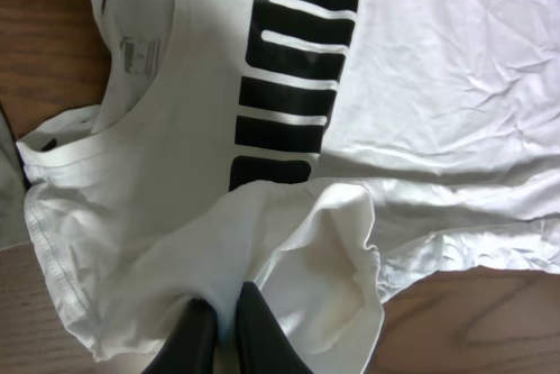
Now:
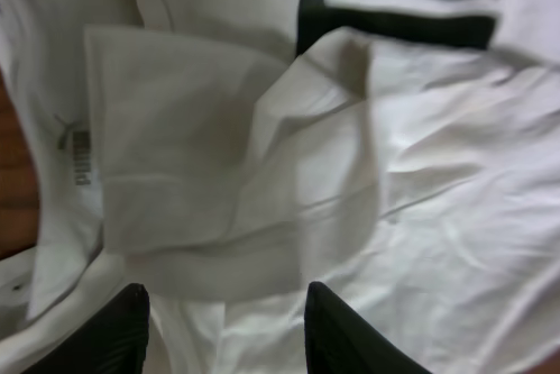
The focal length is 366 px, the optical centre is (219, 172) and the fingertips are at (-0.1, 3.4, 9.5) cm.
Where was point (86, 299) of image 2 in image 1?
[125, 124]
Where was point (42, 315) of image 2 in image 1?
[98, 131]
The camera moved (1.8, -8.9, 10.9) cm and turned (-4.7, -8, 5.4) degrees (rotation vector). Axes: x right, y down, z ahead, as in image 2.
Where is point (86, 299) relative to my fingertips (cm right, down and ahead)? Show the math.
In image 1: (125, 124)
Lens distortion: small
Without the rotation = (125, 124) rotated by (4.7, 8, -5.4) degrees = (172, 101)
Disparity in y = 101 − 299 = -198 px
Pixels from centre = 101 − 172 = -71 px
Depth = (focal length × move down − pixels from centre × move ahead) ÷ disparity = (366 × (-8.9) − (-71) × 10.9) ÷ (-198) = (-3257.4 − (-773.9)) ÷ (-198) = -2483.5 ÷ (-198) = 12.5 cm
Right of the camera = (x − centre x) × depth ÷ focal length = (86 − 219) × 12.5 ÷ 366 = -4.5 cm
Down from the camera = (y − centre y) × depth ÷ focal length = (299 − 172) × 12.5 ÷ 366 = 4.3 cm
Offset = (right, down, depth) − fingertips = (-4.5, 4.3, 12.5) − (-0.1, 3.4, 9.5) = (-4.4, 0.9, 3.0) cm
Between the fingers? no
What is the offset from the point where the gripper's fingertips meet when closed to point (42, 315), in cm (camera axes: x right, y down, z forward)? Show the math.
In image 1: (98, 131)
Lens distortion: small
Without the rotation = (98, 131) rotated by (4.7, 8, -5.4) degrees = (147, 111)
Disparity in y = 111 − 315 = -204 px
Pixels from centre = 111 − 172 = -61 px
Depth = (focal length × move down − pixels from centre × move ahead) ÷ disparity = (366 × (-8.9) − (-61) × 10.9) ÷ (-204) = (-3257.4 − (-664.9)) ÷ (-204) = -2592.5 ÷ (-204) = 12.7 cm
Right of the camera = (x − centre x) × depth ÷ focal length = (42 − 219) × 12.7 ÷ 366 = -6.1 cm
Down from the camera = (y − centre y) × depth ÷ focal length = (315 − 172) × 12.7 ÷ 366 = 5.0 cm
Offset = (right, down, depth) − fingertips = (-6.1, 5.0, 12.7) − (-0.1, 3.4, 9.5) = (-6.0, 1.6, 3.2) cm
Between the fingers? no
